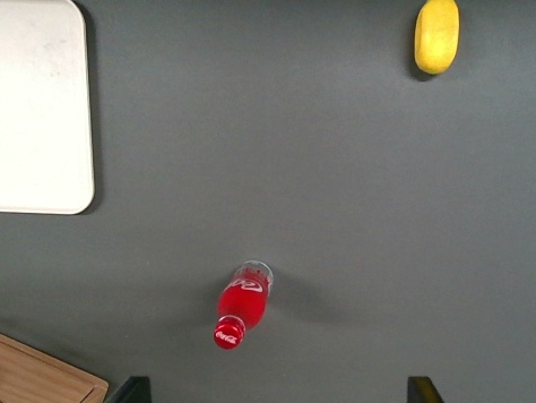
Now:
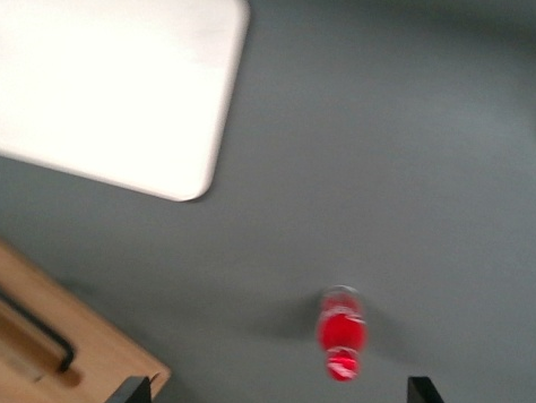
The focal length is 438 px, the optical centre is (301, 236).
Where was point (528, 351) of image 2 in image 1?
[448, 284]
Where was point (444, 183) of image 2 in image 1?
[322, 138]
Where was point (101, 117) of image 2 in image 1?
out of view
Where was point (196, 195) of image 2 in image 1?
[88, 204]
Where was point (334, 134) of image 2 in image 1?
[202, 115]
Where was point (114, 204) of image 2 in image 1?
[11, 232]
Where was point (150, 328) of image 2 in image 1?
[79, 346]
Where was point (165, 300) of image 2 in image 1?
[86, 315]
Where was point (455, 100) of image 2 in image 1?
[310, 54]
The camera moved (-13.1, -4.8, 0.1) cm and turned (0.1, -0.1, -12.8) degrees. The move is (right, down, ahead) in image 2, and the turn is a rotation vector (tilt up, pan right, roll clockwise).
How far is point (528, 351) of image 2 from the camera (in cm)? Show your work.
In image 1: (448, 284)
Lens distortion: small
With the camera's turn undone = (448, 284) rotated by (-0.1, 0.1, 12.8) degrees = (434, 316)
Disparity in x = 434 - 528 = -94 px
Pixels from centre = 434 - 301 = 133 px
Depth = (focal length * move right - pixels from centre * move ahead) / disparity = (438 * (-13.1) - 133 * 0.1) / (-94) = (-5737.8 - 13.3) / (-94) = -5751.1 / (-94) = 61.2 cm
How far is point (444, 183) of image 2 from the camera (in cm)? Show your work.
In image 1: (322, 138)
Lens distortion: small
With the camera's turn undone = (322, 138) rotated by (-0.1, 0.1, 12.8) degrees = (344, 146)
Disparity in x = 344 - 444 = -100 px
Pixels from centre = 344 - 301 = 43 px
Depth = (focal length * move right - pixels from centre * move ahead) / disparity = (438 * (-13.1) - 43 * 0.1) / (-100) = (-5737.8 - 4.3) / (-100) = -5742.1 / (-100) = 57.4 cm
